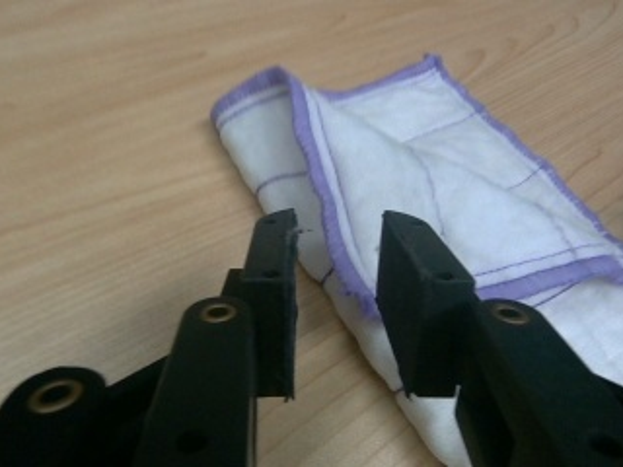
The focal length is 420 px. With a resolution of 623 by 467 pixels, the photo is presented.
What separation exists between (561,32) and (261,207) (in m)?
0.280

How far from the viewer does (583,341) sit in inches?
6.34

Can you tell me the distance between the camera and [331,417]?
0.135 metres

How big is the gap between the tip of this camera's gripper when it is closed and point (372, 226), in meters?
0.051

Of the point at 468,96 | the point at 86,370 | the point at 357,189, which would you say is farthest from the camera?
the point at 468,96

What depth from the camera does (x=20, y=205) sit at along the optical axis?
0.152 metres

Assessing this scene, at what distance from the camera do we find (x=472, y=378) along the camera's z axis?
72 millimetres

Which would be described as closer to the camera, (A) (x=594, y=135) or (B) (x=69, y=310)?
(B) (x=69, y=310)

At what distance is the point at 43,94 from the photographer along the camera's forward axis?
18.3 centimetres

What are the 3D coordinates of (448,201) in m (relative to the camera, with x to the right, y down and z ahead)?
(0.058, -0.014, 0.179)

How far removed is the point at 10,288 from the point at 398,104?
18.8 centimetres

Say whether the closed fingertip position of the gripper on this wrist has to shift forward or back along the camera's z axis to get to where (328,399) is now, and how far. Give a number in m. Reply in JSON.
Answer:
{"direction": "forward", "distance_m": 0.026}

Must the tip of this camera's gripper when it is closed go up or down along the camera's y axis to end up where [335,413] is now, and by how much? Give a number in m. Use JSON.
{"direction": "down", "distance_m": 0.056}

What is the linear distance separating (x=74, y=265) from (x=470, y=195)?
0.516ft

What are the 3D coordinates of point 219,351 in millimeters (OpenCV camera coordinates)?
(-14, 18, 63)

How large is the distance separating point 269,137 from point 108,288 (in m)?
0.084

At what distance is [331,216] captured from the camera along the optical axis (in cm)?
15.0

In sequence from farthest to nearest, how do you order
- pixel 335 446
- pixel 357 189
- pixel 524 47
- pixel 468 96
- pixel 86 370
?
pixel 524 47
pixel 468 96
pixel 357 189
pixel 335 446
pixel 86 370

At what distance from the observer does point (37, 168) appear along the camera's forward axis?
16.2cm

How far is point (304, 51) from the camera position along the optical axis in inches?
9.31

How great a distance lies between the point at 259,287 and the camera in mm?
76

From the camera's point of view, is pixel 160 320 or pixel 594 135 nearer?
pixel 160 320

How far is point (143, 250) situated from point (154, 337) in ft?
0.111

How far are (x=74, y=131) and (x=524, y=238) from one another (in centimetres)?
19.3

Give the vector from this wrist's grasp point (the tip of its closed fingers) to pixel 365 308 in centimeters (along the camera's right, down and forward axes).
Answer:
(1.0, 2.1, 2.0)

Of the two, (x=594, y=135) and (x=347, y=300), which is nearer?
(x=347, y=300)

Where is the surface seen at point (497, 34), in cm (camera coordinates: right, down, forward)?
(12.7, -13.6, 29.0)
